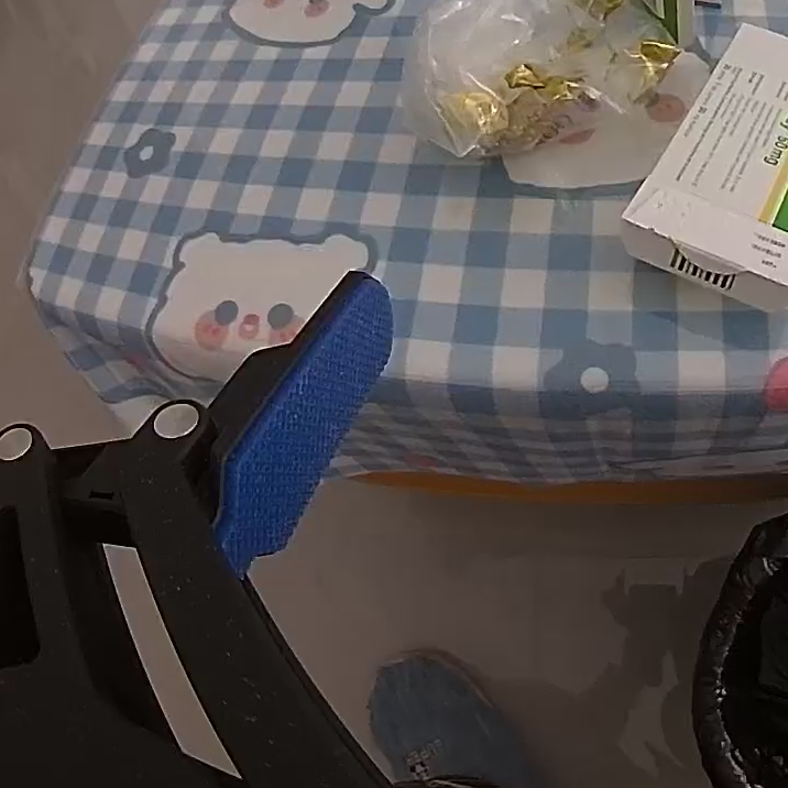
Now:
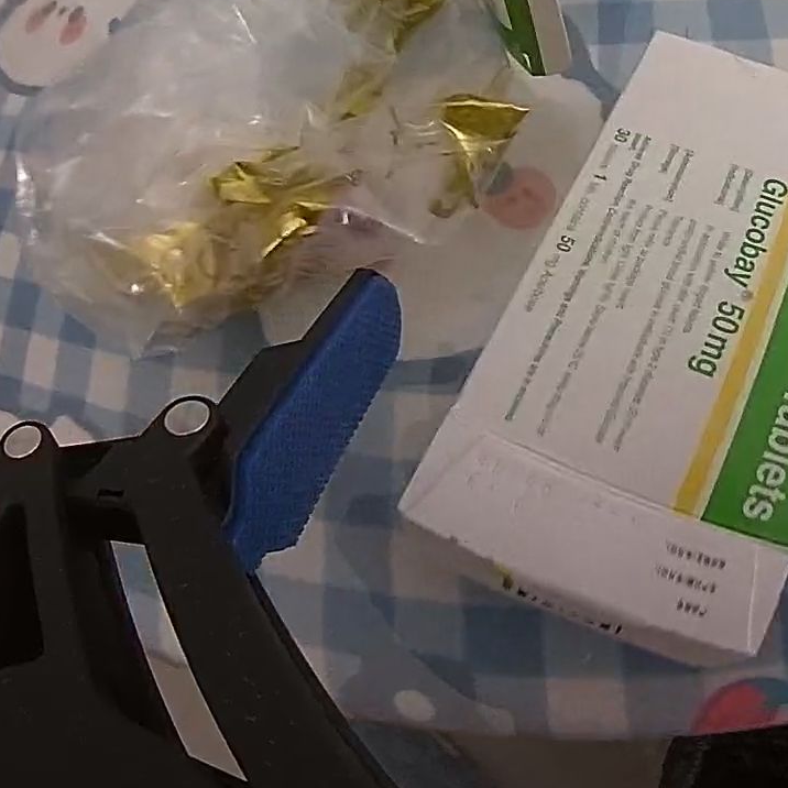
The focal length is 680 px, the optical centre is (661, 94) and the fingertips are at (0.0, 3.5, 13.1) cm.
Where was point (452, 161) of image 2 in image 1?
[641, 73]
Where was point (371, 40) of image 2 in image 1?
[591, 14]
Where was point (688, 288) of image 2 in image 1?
[763, 130]
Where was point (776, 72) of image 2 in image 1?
out of view
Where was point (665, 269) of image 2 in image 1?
[751, 121]
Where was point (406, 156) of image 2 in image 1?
[618, 68]
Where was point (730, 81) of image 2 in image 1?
[781, 47]
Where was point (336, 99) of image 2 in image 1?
[565, 46]
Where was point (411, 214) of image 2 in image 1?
[617, 98]
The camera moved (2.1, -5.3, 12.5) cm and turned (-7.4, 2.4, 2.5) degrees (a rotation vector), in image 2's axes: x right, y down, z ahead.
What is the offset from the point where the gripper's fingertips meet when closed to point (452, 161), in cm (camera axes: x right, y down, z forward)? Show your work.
Same point in image 1: (641, 73)
Lens distortion: small
Corrected for the turn = (641, 73) rotated by (7.4, -2.4, -2.5) degrees = (609, -14)
Parallax in y = -14 − 161 = -175 px
Pixels from centre = -14 − 94 = -108 px
Depth = (focal length × move down − pixels from centre × move ahead) / parallax = (680 × (-5.3) − (-108) × 12.5) / (-175) = (-3604 − (-1350)) / (-175) = -2254 / (-175) = 12.9 cm
Right of the camera = (x − centre x) × depth / focal length = (452 − 661) × 12.9 / 680 = -4.0 cm
Down from the camera = (y − centre y) × depth / focal length = (161 − 94) × 12.9 / 680 = 1.3 cm
Offset = (right, down, depth) − fingertips = (-4.0, 1.3, 12.9) − (0.0, 3.5, 13.1) = (-4.0, -2.2, -0.2) cm
Would closing now pinch that exact spot? no
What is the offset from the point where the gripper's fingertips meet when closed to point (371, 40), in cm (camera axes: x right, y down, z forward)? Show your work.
Same point in image 1: (591, 14)
Lens distortion: too large to triangulate
Depth ≈ 13.8 cm
Right of the camera ≈ -6.3 cm
Down from the camera ≈ -1.2 cm
Offset = (right, down, depth) − fingertips = (-6.3, -1.2, 13.8) − (0.0, 3.5, 13.1) = (-6.3, -4.7, 0.7) cm
Would closing now pinch that exact spot? no
